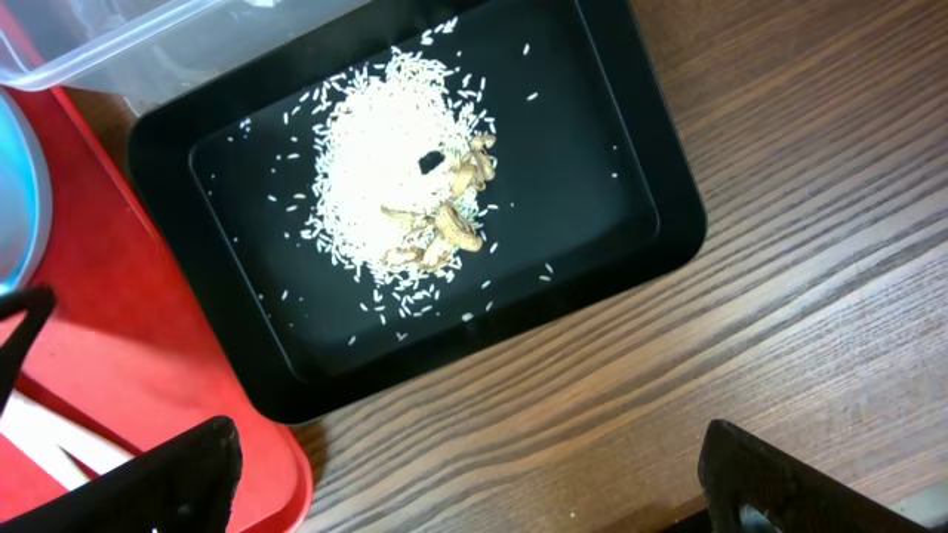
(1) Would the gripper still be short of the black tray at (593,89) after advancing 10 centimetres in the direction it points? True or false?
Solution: true
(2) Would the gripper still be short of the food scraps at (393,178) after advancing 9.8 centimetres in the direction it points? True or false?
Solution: true
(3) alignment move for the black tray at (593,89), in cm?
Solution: Jog 7.0 centimetres to the right and 4.9 centimetres up.
